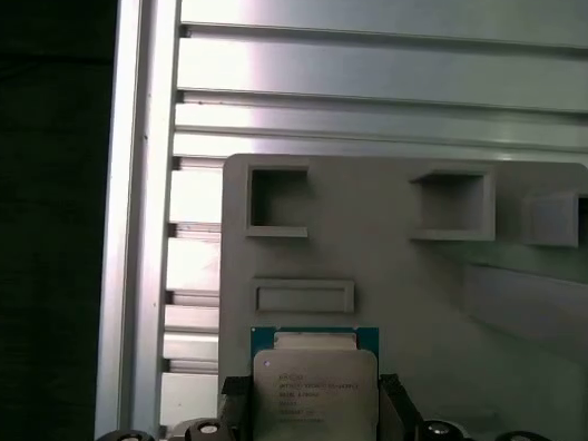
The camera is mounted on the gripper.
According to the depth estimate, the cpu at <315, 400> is 149 mm from the camera.
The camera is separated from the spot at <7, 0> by 1080 mm.
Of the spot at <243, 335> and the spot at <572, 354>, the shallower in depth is the spot at <572, 354>.
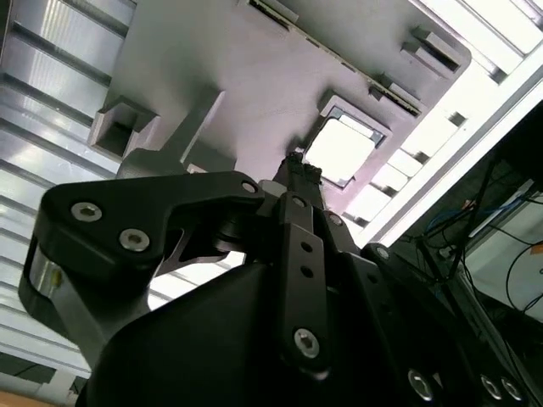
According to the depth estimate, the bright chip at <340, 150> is 260 mm from the camera.
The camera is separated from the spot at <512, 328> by 1548 mm.
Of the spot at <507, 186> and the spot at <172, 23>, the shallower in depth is the spot at <172, 23>.
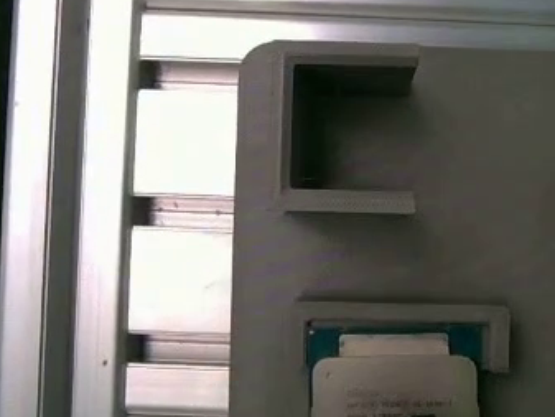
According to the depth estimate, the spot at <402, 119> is 181 mm from the camera.
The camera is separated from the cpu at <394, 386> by 165 mm.
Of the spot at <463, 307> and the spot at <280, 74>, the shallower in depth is the spot at <280, 74>.
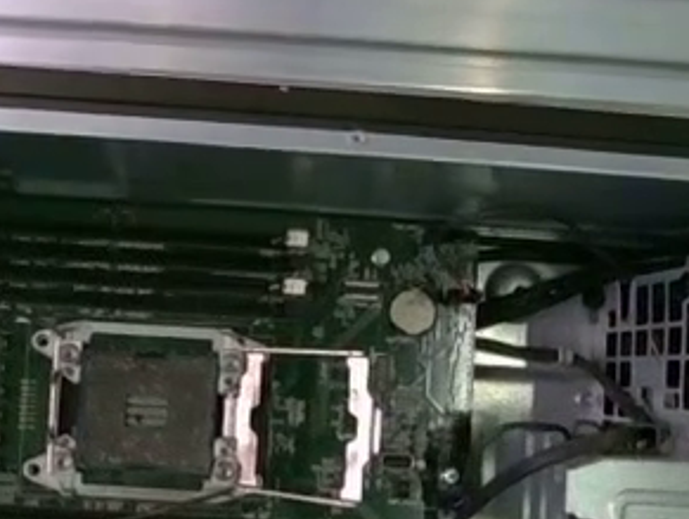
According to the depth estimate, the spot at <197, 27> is 450 mm from the camera.
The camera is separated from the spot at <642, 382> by 415 mm.
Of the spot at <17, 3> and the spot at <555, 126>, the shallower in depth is the spot at <555, 126>.
